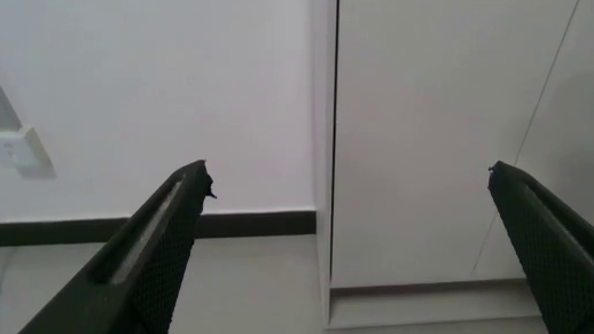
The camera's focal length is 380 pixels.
Does the camera see the point at (x=306, y=172) at a greater distance than the point at (x=415, y=117)? -> yes
Tell me the distance from the camera to the point at (x=51, y=268). -> 60.1 cm
How far is the point at (x=447, y=258) from where the picture was taken? -> 43.5 cm
Which of these two is further from the camera: the point at (x=218, y=247), the point at (x=328, y=113)? -> the point at (x=218, y=247)
From where this photo was taken, how far away is the point at (x=291, y=157)? -> 55.9 cm
